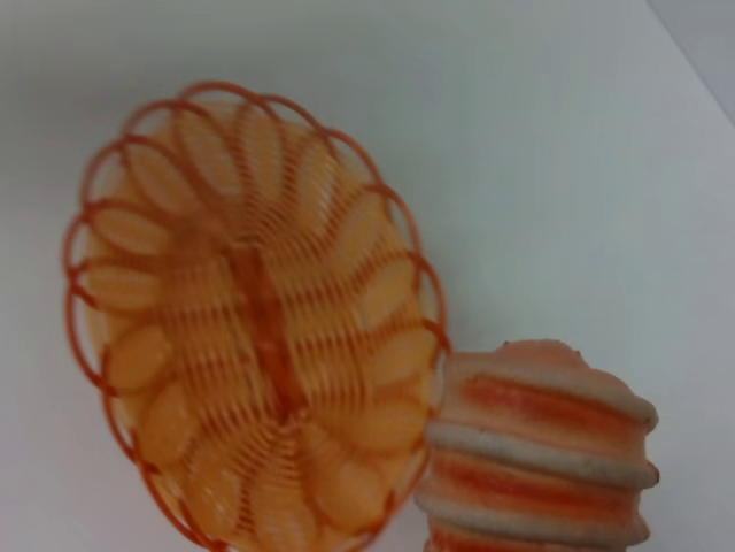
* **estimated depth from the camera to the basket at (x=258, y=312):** 0.290 m
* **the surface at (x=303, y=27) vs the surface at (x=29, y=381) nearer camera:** the surface at (x=29, y=381)
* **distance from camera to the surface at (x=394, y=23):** 0.357 m
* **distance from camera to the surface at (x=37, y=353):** 0.287 m
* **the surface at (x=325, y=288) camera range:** 0.297 m
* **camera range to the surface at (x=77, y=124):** 0.317 m
